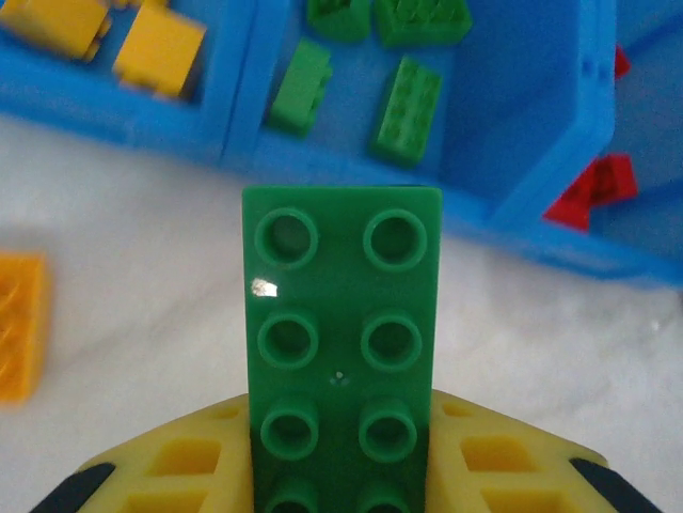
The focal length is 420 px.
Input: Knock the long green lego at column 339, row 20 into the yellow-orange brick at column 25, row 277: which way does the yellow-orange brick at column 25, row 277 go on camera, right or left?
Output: Left
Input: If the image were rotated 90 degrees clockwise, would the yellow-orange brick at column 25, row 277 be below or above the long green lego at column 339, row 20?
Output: Above
